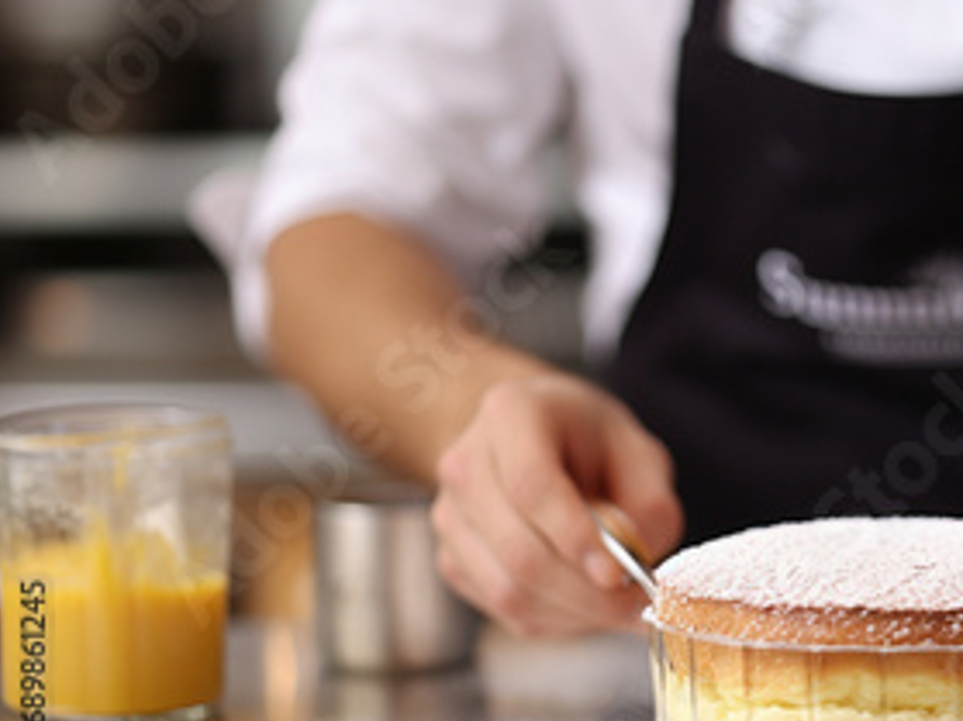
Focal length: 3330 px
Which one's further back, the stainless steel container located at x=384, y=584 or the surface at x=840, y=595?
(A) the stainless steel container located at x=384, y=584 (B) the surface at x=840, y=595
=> (A) the stainless steel container located at x=384, y=584
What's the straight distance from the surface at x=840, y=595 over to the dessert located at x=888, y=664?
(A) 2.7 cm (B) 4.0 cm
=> (A) 2.7 cm
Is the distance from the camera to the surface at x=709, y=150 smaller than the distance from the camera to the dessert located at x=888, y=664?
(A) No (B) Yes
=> (A) No
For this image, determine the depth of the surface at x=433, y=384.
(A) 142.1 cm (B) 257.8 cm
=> (A) 142.1 cm
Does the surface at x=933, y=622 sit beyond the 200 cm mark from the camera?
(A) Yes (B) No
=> (B) No
